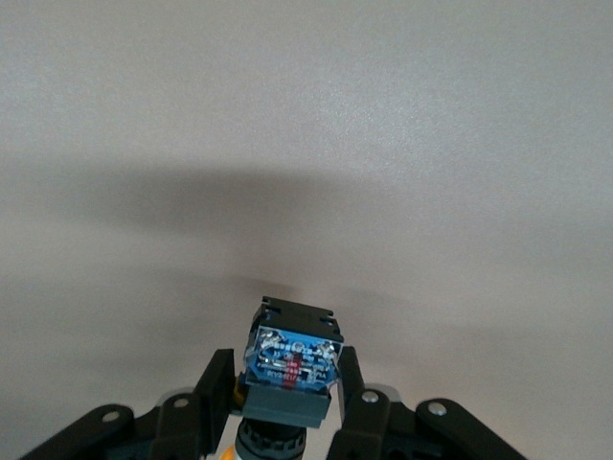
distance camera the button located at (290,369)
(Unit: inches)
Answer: 5.4 inches
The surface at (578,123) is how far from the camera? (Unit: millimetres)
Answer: 188 millimetres
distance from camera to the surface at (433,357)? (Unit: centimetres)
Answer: 21.1 centimetres
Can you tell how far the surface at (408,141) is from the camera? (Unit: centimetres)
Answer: 18.8 centimetres
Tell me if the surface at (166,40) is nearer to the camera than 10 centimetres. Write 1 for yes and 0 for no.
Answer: 0
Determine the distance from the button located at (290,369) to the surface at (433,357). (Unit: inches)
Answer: 4.3 inches
